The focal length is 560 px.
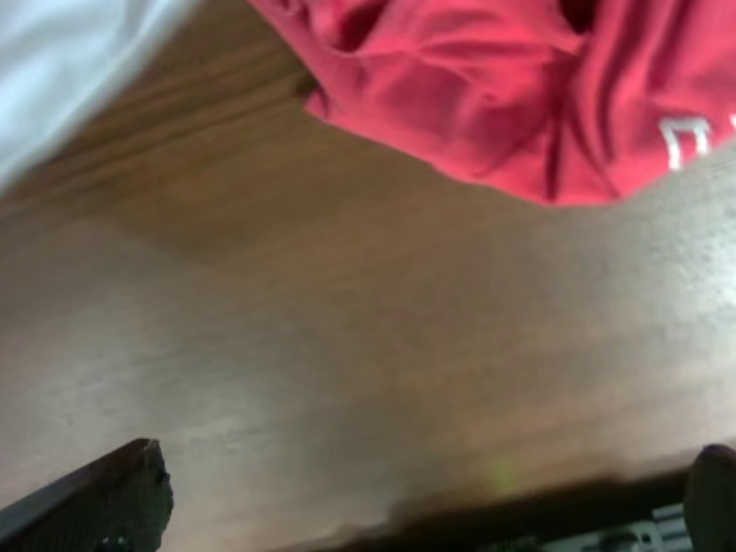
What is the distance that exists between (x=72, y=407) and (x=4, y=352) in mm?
54

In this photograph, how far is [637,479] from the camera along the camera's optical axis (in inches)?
14.21

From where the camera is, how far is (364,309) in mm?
325

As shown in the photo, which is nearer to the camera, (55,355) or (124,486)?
(124,486)

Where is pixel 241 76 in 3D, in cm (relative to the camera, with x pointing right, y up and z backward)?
(-5.9, 9.5, -27.1)

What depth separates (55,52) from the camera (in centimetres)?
27.8

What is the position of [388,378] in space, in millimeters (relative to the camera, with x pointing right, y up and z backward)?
(14, -63, -347)

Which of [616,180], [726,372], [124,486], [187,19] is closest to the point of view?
[124,486]

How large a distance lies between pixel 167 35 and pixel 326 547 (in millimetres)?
367

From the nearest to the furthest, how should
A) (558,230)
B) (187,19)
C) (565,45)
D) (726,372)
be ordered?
(565,45), (187,19), (558,230), (726,372)

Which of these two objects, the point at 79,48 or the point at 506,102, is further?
the point at 79,48

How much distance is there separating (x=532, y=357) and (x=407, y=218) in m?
0.115

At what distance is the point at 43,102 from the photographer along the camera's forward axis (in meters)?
0.292

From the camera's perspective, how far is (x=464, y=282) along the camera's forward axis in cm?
30.7

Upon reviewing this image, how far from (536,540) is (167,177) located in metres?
0.330

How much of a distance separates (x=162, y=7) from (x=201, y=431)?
0.261 m

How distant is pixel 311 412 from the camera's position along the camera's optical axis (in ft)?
1.208

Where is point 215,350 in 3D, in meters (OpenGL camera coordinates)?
(-0.092, -0.046, -0.354)

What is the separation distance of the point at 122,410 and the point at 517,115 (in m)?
0.316

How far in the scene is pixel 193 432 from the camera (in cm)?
39.1

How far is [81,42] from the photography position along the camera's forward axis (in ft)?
0.897

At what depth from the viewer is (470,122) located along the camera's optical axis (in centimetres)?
23.6

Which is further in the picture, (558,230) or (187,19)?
(558,230)
